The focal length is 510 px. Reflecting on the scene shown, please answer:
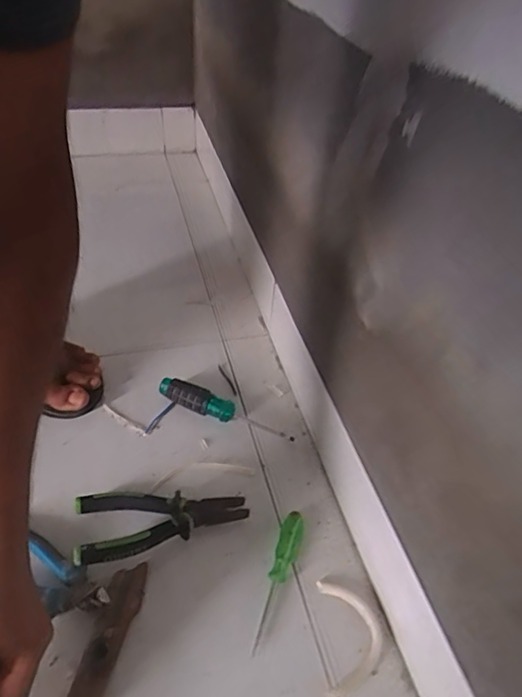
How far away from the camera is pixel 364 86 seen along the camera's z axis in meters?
0.407

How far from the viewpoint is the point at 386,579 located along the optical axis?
504 mm

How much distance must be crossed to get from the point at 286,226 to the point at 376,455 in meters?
0.316

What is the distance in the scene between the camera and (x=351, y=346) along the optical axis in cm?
50.3

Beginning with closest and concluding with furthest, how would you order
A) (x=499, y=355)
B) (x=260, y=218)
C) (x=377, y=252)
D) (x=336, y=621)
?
(x=499, y=355) → (x=377, y=252) → (x=336, y=621) → (x=260, y=218)

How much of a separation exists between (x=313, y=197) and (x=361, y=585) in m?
0.407

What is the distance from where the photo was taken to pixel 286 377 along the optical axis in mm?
728

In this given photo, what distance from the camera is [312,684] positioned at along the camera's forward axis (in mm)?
451

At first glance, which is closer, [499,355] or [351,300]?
[499,355]

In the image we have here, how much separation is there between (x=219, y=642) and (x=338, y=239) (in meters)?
0.394

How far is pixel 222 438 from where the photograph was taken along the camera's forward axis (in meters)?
0.638

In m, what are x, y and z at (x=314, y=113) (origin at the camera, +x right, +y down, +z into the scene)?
(0.056, -0.244, 0.532)

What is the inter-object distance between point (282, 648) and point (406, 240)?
0.378m

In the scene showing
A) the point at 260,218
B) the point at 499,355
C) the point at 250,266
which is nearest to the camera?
the point at 499,355

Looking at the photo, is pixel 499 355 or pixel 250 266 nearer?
pixel 499 355

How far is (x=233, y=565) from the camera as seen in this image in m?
0.523

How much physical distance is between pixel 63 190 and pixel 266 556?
1.340ft

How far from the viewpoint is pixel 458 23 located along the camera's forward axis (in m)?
0.308

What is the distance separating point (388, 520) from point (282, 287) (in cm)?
33.9

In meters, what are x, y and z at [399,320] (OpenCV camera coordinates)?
(0.112, -0.023, 0.417)

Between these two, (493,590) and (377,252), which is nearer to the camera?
(493,590)

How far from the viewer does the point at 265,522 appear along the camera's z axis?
56.0 centimetres

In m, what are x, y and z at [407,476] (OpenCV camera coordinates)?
(0.121, 0.105, 0.421)
